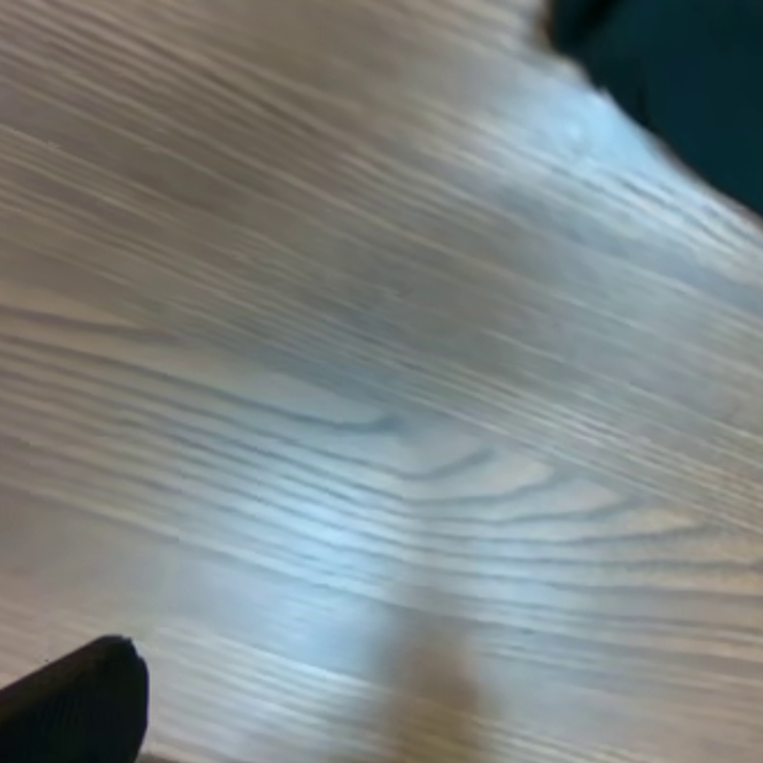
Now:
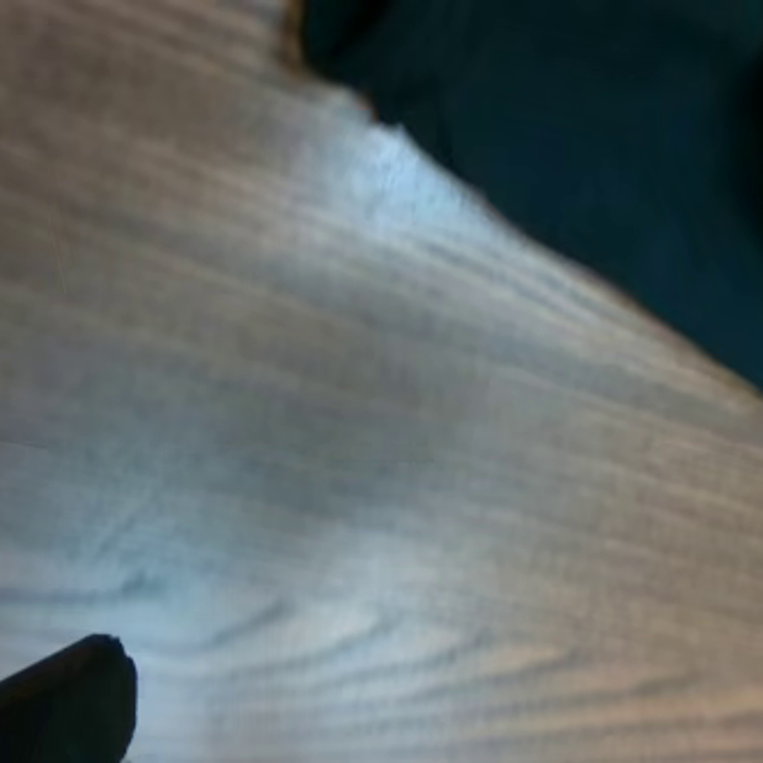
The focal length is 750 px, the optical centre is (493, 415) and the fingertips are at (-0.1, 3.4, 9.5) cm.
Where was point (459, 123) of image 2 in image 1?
[654, 91]
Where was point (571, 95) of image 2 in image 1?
[740, 70]
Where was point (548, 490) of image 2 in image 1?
[695, 383]
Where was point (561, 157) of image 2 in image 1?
[729, 117]
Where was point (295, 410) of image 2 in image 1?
[513, 301]
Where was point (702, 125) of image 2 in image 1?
out of view
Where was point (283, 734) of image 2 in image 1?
[472, 555]
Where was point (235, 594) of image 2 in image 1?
[454, 439]
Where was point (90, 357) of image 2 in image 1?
[379, 251]
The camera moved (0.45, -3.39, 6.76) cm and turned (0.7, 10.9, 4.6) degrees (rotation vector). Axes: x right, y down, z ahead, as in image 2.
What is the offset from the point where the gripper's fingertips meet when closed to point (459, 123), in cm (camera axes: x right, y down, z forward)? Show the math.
Same point in image 1: (654, 91)
Lens distortion: small
With the camera's turn undone = (654, 91) rotated by (-0.7, -10.9, -4.6) degrees = (483, 102)
Disparity in x = 483 − 459 = 24 px
Pixels from centre = 483 − 493 = -10 px
Depth = (focal length × move right − pixels from centre × move ahead) / disparity = (750 × 0.45 − (-10) × 6.76) / 24 = (337.5 − (-67.6)) / 24 = 405.1 / 24 = 16.9 cm
Right of the camera = (x − centre x) × depth / focal length = (459 − 493) × 16.9 / 750 = -0.8 cm
Down from the camera = (y − centre y) × depth / focal length = (123 − 415) × 16.9 / 750 = -6.6 cm
Offset = (right, down, depth) − fingertips = (-0.8, -6.6, 16.9) − (-0.1, 3.4, 9.5) = (-0.7, -10.0, 7.4) cm
Would closing now pinch that exact spot? no
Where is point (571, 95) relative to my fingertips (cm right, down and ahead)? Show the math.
Same point in image 1: (740, 70)
Lens distortion: small, but there's too little parallax to triangulate reliably
Depth by eye ≈ 17.9 cm
Right of the camera = (x − centre x) × depth / focal length = (571 − 493) × 17.9 / 750 = 1.9 cm
Down from the camera = (y − centre y) × depth / focal length = (95 − 415) × 17.9 / 750 = -7.6 cm
Offset = (right, down, depth) − fingertips = (1.9, -7.6, 17.9) − (-0.1, 3.4, 9.5) = (2.0, -11.0, 8.4) cm
Would closing now pinch that exact spot? no
